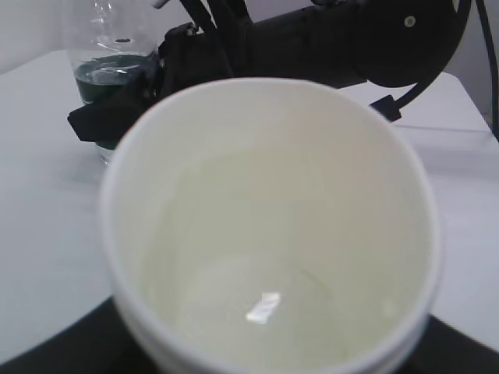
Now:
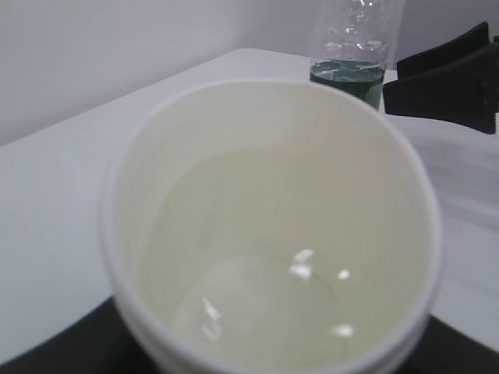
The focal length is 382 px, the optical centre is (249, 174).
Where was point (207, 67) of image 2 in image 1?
[6, 78]
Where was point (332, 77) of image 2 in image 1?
[95, 82]
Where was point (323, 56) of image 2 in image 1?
[80, 59]
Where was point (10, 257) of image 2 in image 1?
out of view
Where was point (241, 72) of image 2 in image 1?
[48, 80]
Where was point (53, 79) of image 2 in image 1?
out of view
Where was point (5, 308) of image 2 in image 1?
out of view
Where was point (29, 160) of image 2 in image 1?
out of view
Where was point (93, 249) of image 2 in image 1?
out of view
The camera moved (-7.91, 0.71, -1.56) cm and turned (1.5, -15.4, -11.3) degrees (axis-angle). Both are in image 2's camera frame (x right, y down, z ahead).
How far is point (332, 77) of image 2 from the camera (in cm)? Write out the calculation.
Same point in image 1: (95, 82)
Lens distortion: small
With the camera's turn undone = (95, 82) rotated by (-1.5, 15.4, 11.3) degrees = (223, 81)
Shift in x = 223 - 332 = -109 px
Pixels from centre = 223 - 249 = -26 px
Depth = (focal length × move right - pixels from centre × move ahead) / shift = (382 × (-7.91) - (-26) × (-1.56)) / (-109) = (-3021.62 - 40.56) / (-109) = -3062.18 / (-109) = 28.1 cm
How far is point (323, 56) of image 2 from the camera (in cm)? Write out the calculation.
Same point in image 1: (80, 59)
Lens distortion: small
With the camera's turn undone = (80, 59) rotated by (-1.5, 15.4, 11.3) degrees = (215, 58)
Shift in x = 215 - 323 = -108 px
Pixels from centre = 215 - 249 = -34 px
Depth = (focal length × move right - pixels from centre × move ahead) / shift = (382 × (-7.91) - (-34) × (-1.56)) / (-108) = (-3021.62 - 53.04) / (-108) = -3074.66 / (-108) = 28.5 cm
